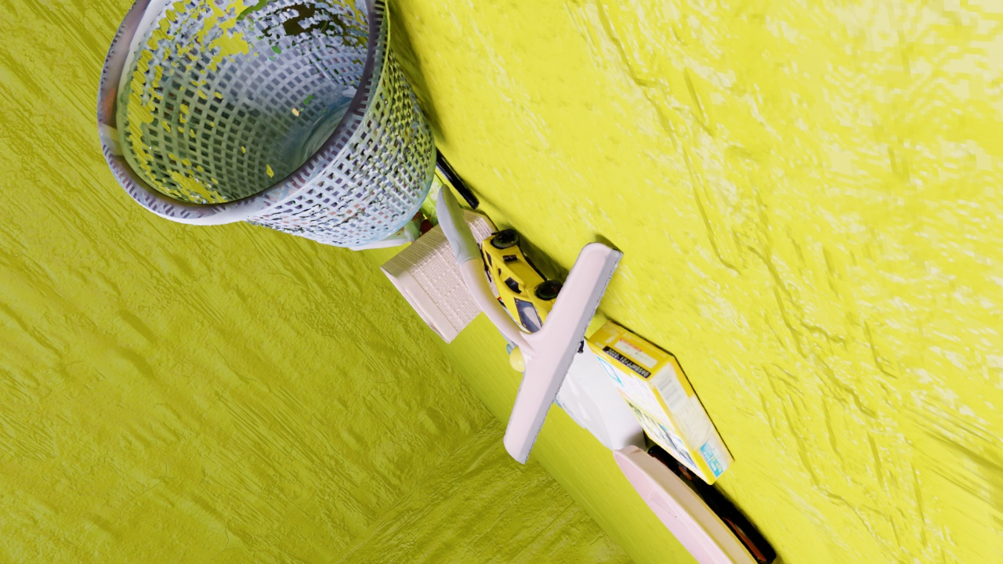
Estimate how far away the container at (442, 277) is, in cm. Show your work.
Edge pixels: (406, 300), (494, 227)
Physical size across the line of sight ≈ 12.0 cm
Size in pixels = √((494 − 406)² + (300 − 227)²) = 114 px
Focal length ≈ 720 px
Distance from the camera = focal length × physical size ÷ size in pixels = 720 × 12.0 ÷ 114 = 75.8 cm
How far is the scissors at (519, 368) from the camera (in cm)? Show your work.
Edge pixels: (505, 340), (562, 407)
Physical size across the line of sight ≈ 14.3 cm
Size in pixels = √((562 − 505)² + (407 − 340)²) = 88 px
Distance from the camera = focal length × physical size ÷ size in pixels = 720 × 14.3 ÷ 88 = 117.0 cm
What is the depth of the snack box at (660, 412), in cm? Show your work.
Edge pixels: (611, 321), (715, 481)
Physical size across the line of sight ≈ 16.1 cm
Size in pixels = √((715 − 611)² + (481 − 321)²) = 191 px
Distance from the camera = focal length × physical size ÷ size in pixels = 720 × 16.1 ÷ 191 = 60.7 cm
